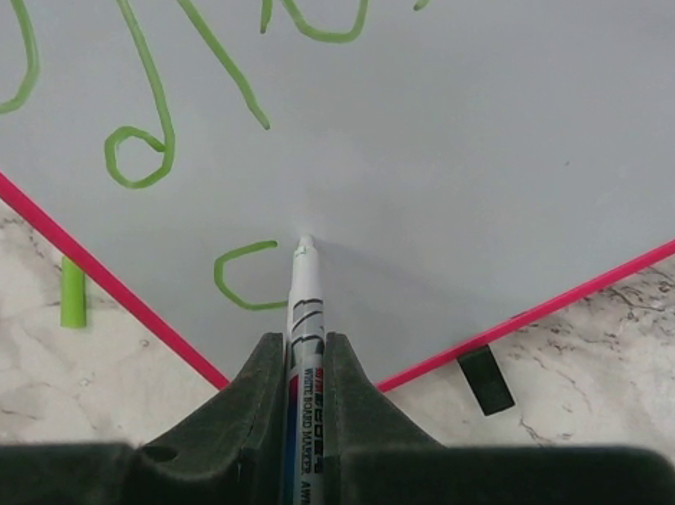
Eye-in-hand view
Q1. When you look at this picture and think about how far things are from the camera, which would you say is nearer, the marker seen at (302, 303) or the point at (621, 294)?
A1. marker seen at (302, 303)

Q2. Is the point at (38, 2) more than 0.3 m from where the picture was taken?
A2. no

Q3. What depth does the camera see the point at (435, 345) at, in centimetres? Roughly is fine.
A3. 22

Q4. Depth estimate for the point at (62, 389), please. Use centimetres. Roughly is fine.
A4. 31

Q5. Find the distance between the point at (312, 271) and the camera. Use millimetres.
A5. 167

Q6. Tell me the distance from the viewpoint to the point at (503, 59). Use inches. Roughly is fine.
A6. 6

